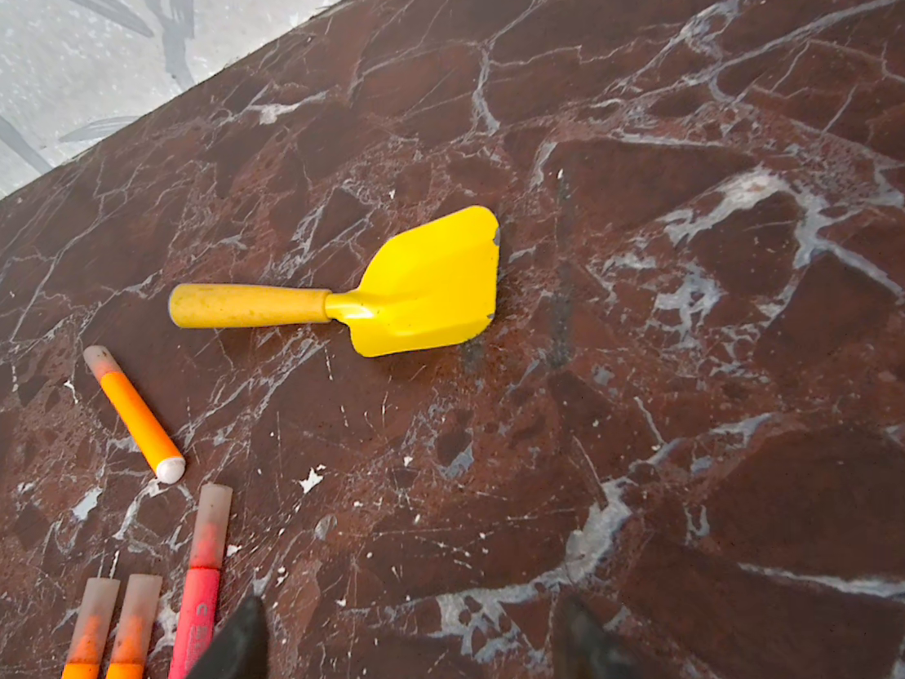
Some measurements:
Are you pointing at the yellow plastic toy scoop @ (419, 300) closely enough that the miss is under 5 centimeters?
Yes

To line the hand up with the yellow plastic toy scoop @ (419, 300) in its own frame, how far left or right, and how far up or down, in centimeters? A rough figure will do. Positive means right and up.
[1, -4]

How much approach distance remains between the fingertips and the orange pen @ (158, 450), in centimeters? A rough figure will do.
18

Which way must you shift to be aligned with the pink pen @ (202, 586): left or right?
left

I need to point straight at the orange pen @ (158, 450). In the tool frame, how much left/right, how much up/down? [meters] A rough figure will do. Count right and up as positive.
[-0.13, -0.12]

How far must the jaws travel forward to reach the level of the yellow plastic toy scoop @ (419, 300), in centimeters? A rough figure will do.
19

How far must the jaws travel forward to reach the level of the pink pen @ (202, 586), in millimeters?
113

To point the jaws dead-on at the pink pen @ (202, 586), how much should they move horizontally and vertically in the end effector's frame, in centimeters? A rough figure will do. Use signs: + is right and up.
[-9, -14]

